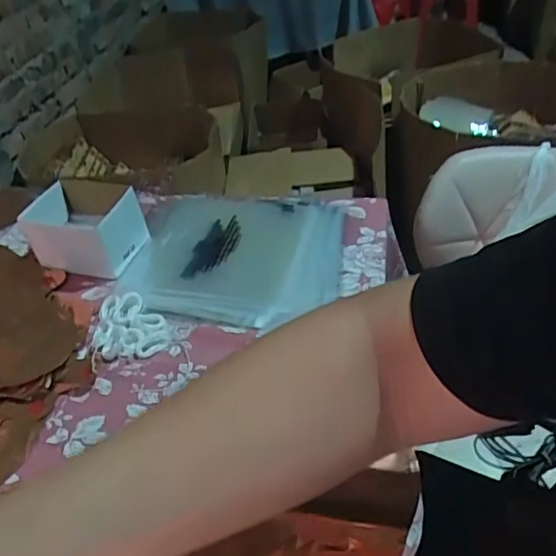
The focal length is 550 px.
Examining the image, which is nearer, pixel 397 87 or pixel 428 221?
pixel 428 221

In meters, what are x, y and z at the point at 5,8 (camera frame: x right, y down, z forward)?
(-0.745, -0.739, 1.505)

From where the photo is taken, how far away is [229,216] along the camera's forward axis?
0.734 meters

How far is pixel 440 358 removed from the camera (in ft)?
1.015

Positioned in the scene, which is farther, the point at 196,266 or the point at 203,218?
the point at 203,218

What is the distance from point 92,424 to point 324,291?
0.920 ft

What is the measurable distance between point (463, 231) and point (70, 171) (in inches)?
48.65

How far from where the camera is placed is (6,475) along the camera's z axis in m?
0.492

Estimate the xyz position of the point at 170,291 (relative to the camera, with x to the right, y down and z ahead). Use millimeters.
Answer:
(-123, 15, 628)

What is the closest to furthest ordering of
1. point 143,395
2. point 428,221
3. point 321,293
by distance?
1. point 143,395
2. point 321,293
3. point 428,221

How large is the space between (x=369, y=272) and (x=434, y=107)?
1.030m

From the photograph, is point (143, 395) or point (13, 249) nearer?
point (143, 395)

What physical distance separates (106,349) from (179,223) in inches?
8.75

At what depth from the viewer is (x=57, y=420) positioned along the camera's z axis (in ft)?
1.732

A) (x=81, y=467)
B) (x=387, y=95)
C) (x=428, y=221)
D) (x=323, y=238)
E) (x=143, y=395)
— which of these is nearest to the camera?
(x=81, y=467)

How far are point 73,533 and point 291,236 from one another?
474mm

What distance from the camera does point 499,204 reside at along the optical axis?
3.062 ft

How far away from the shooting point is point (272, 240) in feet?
2.263

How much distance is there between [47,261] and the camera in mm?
710

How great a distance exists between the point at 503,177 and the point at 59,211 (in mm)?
696

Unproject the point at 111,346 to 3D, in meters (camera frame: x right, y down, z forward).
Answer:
(-0.175, 0.072, 0.579)

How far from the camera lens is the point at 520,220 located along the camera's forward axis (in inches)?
36.69

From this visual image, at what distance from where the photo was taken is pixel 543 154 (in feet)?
2.942
